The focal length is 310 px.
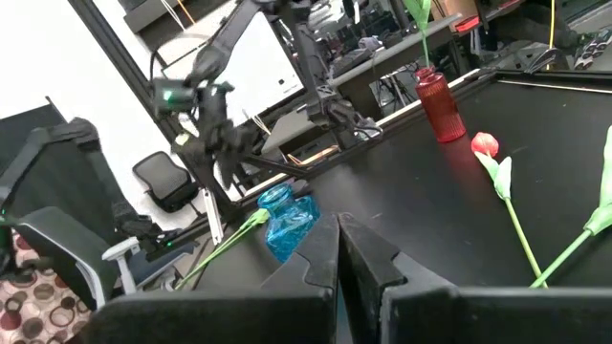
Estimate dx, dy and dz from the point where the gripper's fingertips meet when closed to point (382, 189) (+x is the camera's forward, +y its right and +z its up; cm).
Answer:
(42.4, 11.1, -1.0)

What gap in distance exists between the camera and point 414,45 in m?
1.042

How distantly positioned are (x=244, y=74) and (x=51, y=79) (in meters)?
1.659

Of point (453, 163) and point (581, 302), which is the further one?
point (453, 163)

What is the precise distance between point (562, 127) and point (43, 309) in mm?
1429

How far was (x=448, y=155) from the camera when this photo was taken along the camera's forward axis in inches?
20.51

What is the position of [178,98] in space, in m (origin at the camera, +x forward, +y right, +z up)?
(0.565, -0.244, 0.135)

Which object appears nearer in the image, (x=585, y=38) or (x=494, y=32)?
(x=585, y=38)

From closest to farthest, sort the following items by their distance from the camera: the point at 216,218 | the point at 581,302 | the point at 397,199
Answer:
1. the point at 581,302
2. the point at 397,199
3. the point at 216,218

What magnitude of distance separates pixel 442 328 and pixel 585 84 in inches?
24.91

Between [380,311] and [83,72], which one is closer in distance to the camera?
[380,311]

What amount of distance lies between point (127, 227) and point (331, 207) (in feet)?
1.636

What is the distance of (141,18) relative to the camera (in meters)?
2.460

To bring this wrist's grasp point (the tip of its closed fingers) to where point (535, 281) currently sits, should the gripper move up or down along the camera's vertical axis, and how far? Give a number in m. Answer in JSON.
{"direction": "down", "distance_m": 0.069}

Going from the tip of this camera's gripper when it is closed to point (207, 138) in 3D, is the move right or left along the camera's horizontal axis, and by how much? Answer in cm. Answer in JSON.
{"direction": "left", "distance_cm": 20.6}

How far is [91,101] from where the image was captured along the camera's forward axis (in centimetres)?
269.4

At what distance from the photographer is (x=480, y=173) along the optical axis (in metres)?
0.427

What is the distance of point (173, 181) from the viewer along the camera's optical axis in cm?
347.8

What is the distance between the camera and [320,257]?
71mm

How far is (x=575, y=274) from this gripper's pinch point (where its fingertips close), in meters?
0.246

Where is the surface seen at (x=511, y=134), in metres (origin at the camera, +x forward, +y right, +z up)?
(0.476, 0.307, 0.060)

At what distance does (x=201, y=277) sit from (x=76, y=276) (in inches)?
27.57

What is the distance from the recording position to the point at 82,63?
260.9 cm

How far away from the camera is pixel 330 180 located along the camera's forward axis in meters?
0.697

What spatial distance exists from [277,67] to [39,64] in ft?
6.665

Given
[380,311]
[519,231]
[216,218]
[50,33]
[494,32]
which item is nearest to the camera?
[380,311]

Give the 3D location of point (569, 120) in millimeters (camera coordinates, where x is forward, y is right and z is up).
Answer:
(428, 358, 73)
